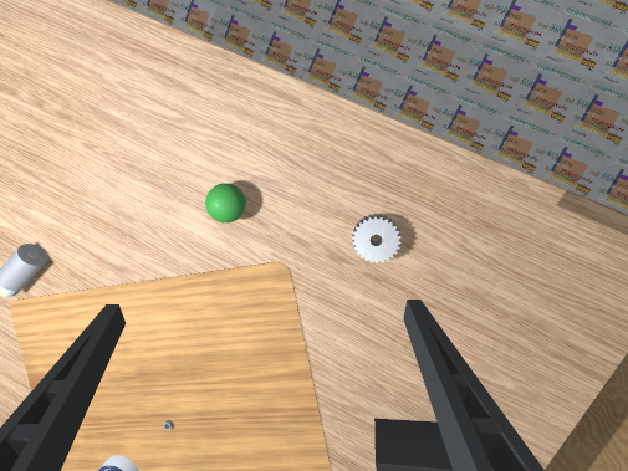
[request] Am I supposed to move up or down in my camera frame to point at the box at (413, 460)?
[reply] Down, as the camera sees it.
[request] Please say distance from gripper finger tip until the gear at (376, 246).
[reply] I'd put it at 229 millimetres.
[request] Would moving the gripper 50 millimetres in its pointing direction leave it still before the box at (413, 460)?
[reply] yes
[request] Could you estimate how far the ball at (225, 203) is from the fingertips of the gripper?
[reply] About 229 millimetres straight-line.
[request] Find the left/right offset of the battery at (19, 270) relative to the tips of the gripper.
[reply] 297 millimetres left, more or less.
